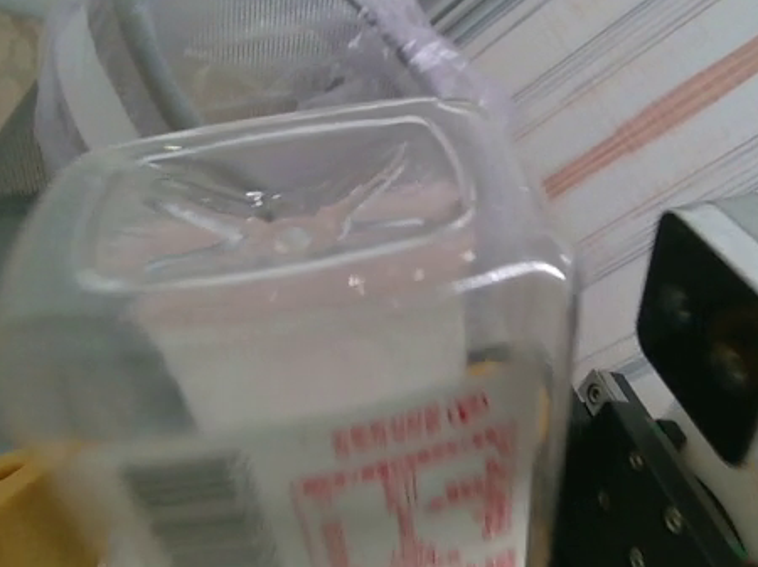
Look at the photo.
L/R offset from the fingertips to the bin at (194, 9) (cm): 14.0 left
gripper approach distance the bin at (194, 9) (cm): 33.6
Vertical gripper aim correction toward the bin at (194, 9) (wrist cam): up
